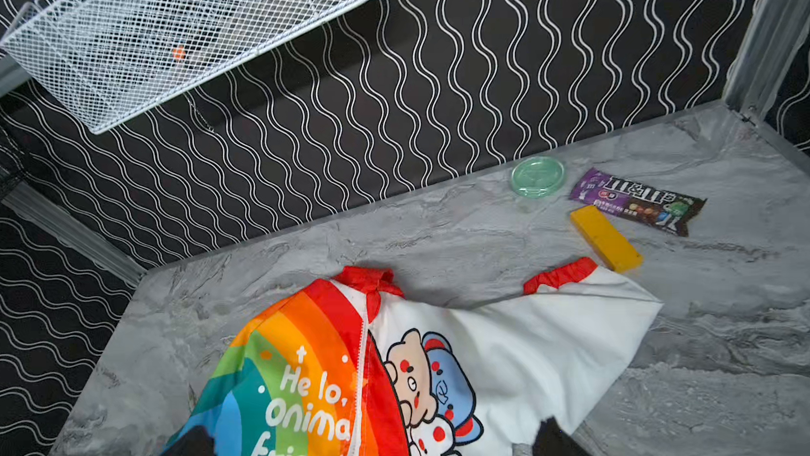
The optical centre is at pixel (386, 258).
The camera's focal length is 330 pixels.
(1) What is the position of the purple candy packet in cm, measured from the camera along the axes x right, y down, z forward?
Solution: (31.4, -6.7, 41.1)
